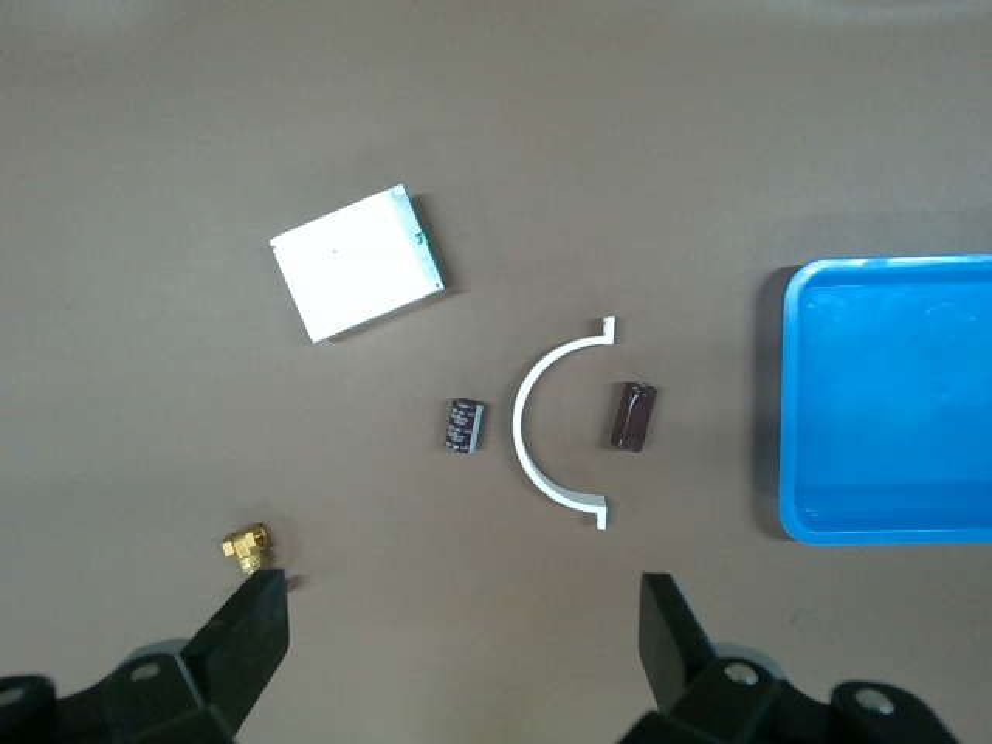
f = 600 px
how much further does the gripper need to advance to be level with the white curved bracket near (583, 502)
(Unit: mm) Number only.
397

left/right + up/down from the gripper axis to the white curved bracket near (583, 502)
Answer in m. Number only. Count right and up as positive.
(0.087, -0.090)

